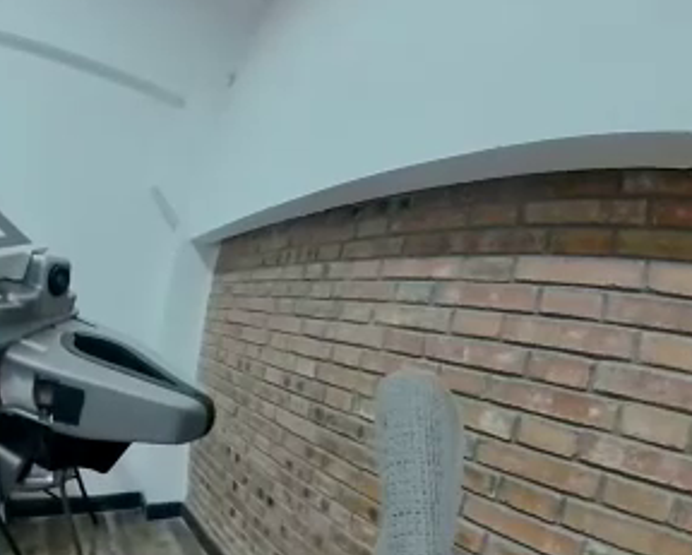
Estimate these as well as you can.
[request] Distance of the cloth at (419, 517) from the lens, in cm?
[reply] 8.0 centimetres
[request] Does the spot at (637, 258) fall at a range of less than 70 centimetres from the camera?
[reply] Yes
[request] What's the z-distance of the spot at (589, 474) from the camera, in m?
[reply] 0.421 metres
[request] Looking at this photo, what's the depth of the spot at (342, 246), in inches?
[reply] 43.2 inches
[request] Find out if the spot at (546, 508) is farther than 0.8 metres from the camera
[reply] No
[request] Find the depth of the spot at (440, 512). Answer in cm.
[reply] 8.1 centimetres
